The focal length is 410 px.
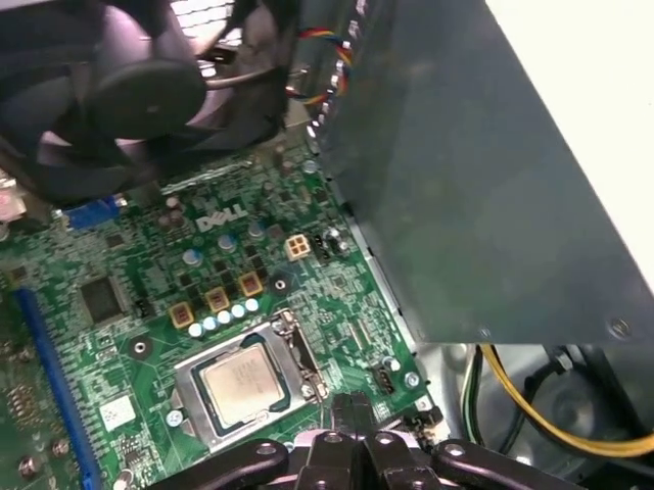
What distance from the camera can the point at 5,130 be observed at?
0.382 ft

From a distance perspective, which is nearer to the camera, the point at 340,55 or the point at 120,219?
the point at 340,55

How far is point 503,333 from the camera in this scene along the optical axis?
152mm

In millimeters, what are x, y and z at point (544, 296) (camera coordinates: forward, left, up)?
(125, -67, -15)

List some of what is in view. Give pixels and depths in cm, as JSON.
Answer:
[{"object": "dark case fan", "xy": [133, 92], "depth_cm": 11.5}, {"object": "large grey power supply box", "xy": [491, 183], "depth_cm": 12.7}]

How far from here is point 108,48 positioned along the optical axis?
4.20 inches

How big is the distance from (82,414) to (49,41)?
16.1 cm

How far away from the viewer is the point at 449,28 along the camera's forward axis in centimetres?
11.7

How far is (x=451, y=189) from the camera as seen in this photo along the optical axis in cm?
14.7

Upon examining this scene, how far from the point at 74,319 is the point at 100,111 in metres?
0.12

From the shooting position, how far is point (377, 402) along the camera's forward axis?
21.3cm

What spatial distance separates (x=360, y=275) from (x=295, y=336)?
5.0cm

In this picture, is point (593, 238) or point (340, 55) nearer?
point (593, 238)

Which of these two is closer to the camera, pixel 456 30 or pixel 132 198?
pixel 456 30

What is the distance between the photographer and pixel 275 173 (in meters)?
0.23

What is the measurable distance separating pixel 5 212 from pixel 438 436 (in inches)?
8.91

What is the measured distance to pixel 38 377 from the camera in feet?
0.55

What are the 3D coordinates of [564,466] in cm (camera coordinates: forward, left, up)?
(23.4, -13.9, -12.7)
